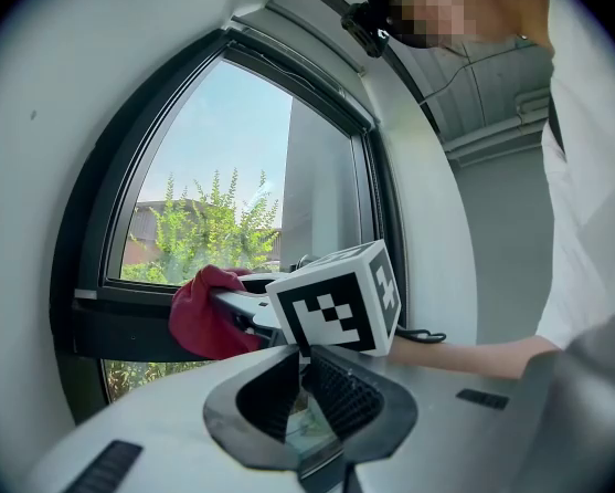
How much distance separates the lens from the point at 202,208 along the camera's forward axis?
2277mm

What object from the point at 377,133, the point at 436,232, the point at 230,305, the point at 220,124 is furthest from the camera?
the point at 220,124

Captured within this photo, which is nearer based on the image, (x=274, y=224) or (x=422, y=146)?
(x=422, y=146)

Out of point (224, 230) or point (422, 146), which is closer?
point (422, 146)

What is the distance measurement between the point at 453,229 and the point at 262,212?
242.2 centimetres

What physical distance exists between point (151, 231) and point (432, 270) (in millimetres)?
3173

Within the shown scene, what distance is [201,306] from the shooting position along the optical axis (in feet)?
0.525

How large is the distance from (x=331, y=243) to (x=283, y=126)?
6.643 ft

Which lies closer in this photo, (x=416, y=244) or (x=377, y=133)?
(x=416, y=244)

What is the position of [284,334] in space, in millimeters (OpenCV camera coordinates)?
(-15, 59, 101)

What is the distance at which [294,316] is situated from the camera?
0.097 meters

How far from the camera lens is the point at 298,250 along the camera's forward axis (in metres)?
1.100

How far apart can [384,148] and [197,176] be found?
252.0 centimetres

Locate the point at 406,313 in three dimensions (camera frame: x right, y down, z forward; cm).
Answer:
(33.2, 21.6, 47.8)

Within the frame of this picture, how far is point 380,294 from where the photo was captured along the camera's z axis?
3.63 inches

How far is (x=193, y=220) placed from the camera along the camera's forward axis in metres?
2.229

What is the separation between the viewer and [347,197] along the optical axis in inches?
28.48

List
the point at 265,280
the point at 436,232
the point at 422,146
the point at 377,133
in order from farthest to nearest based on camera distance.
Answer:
the point at 377,133, the point at 422,146, the point at 436,232, the point at 265,280

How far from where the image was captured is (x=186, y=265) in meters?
2.122

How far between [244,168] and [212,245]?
1.269 m

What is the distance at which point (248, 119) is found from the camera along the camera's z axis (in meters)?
1.973

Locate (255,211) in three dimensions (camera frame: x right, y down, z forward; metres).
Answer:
(-0.801, -0.549, 2.496)

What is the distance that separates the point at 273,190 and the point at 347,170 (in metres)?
1.897
